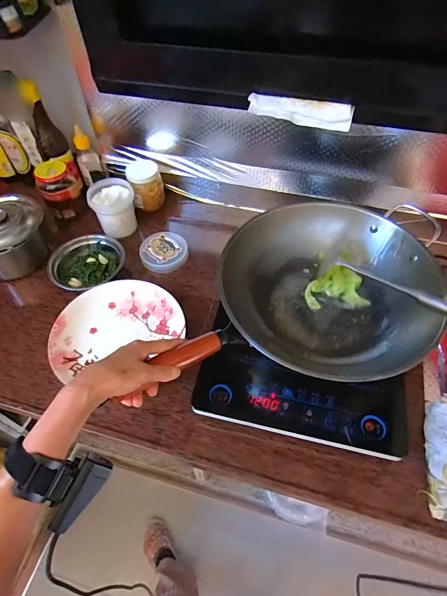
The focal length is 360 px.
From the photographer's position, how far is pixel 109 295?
0.69 meters

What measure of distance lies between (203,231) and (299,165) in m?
0.39

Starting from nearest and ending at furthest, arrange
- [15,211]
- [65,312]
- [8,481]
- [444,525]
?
[8,481]
[444,525]
[65,312]
[15,211]

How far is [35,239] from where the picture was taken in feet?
2.38

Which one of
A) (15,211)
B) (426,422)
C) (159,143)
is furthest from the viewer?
(159,143)

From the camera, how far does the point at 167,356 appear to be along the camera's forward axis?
449 mm

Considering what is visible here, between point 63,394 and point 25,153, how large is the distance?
2.451 feet

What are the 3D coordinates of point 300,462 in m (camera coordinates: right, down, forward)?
(0.116, 0.246, 0.533)

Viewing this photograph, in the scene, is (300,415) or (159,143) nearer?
(300,415)

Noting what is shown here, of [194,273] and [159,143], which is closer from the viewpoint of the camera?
[194,273]

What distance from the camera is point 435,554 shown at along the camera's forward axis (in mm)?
1054

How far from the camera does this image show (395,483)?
0.52 m

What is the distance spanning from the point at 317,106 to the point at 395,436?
535 mm

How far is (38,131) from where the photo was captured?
0.79 meters

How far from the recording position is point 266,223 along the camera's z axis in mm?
632

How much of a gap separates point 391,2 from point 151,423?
0.91 meters

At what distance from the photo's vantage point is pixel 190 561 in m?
1.45

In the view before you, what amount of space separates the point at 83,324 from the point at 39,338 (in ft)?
0.37

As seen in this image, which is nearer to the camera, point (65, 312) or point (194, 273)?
point (65, 312)

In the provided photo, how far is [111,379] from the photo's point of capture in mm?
364

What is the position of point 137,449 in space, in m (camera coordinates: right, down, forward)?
(-0.289, 0.508, 1.191)

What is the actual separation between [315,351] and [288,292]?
0.13 m

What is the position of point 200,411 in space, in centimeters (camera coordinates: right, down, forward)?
(-3.6, 17.7, 55.4)
